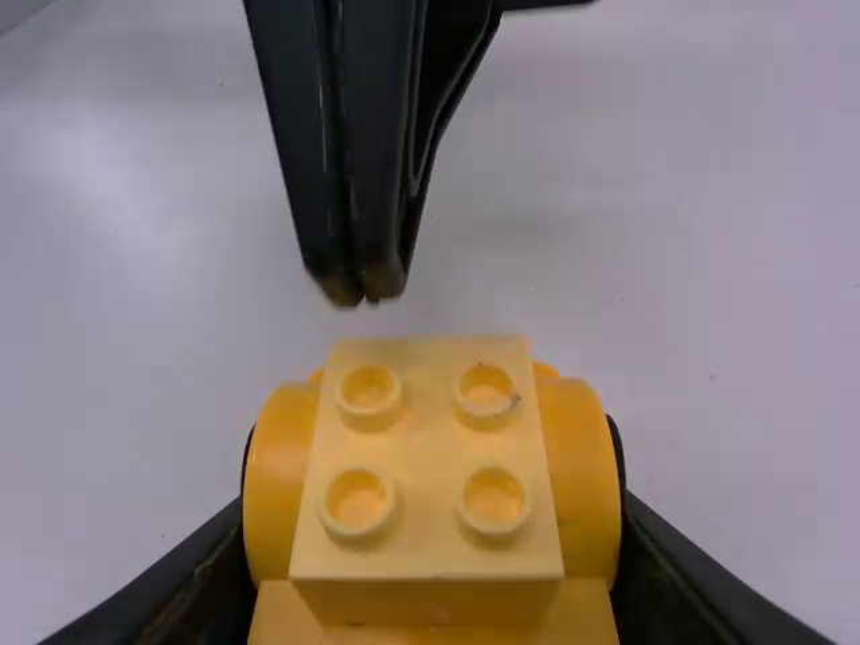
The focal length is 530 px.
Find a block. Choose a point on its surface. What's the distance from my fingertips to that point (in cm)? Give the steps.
Where the fingertips would meet: pixel (435, 521), depth ≈ 9.5 cm
Block: pixel (425, 527), depth ≈ 6.5 cm
Ahead = object depth − fingertip depth = 6.5 − 9.5 = -3.0 cm
Right of the fingertips ≈ -0.1 cm
Down from the fingertips ≈ -1.0 cm
Distance = √(ahead² + right² + down²) = √((-3.0)² + (-0.1)² + (-1.0)²) = 3.2 cm
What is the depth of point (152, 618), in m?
0.056
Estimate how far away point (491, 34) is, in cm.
10.5
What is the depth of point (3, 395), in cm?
13.3
